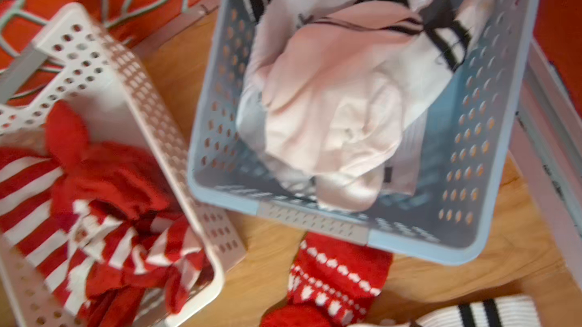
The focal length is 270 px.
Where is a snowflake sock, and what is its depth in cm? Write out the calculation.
Pixel: (337, 270)
Edge pixels: (290, 269), (377, 295)
Span in the image = √((377 − 290)² + (295 − 269)²) = 91 px
True span ≈ 8.3 cm
Distance from the camera = focal length × true span / span in the image = 270 × 8.3 / 91 = 24.6 cm
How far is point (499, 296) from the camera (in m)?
0.23
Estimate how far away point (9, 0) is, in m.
0.27
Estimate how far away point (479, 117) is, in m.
0.20
